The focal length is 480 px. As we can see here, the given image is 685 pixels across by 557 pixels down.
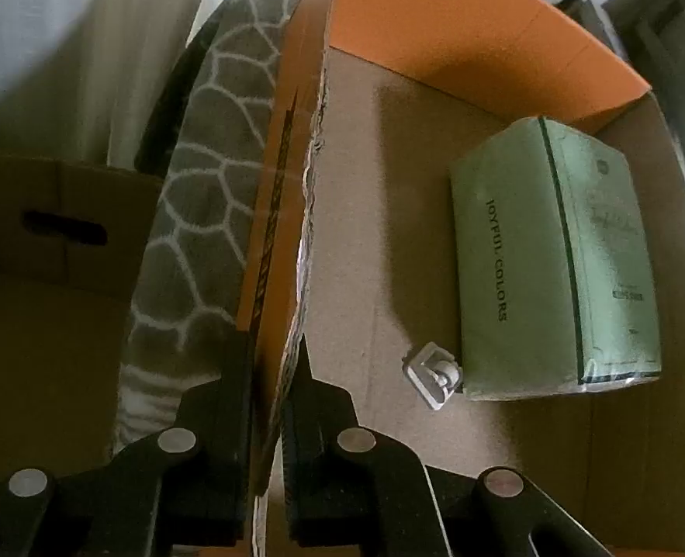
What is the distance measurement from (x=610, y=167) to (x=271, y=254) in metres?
0.193

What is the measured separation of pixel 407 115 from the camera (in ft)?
0.874

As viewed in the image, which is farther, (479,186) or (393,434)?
(479,186)

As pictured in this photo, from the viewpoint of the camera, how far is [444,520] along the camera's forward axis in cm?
7.2

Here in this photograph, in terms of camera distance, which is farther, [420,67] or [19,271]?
[19,271]

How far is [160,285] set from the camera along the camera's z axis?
0.610 feet

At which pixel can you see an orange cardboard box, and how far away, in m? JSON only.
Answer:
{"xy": [486, 14], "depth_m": 0.229}

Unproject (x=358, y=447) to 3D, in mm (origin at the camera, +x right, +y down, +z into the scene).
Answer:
(3, 30, 81)

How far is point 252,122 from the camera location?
8.67 inches

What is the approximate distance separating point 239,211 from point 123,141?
0.246 m

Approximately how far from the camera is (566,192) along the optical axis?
7.66 inches

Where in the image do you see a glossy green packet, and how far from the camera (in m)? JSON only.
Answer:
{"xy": [555, 262], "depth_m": 0.190}

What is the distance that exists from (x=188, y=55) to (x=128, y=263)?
20.3 cm

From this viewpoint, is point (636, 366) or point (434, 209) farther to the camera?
point (434, 209)

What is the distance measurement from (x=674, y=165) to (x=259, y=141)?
0.265 meters

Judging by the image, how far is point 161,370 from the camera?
0.580 feet

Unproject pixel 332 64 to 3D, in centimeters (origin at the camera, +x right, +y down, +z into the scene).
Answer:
(-0.3, -11.9, 25.1)

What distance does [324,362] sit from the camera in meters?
0.202

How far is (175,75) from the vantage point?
31.2cm
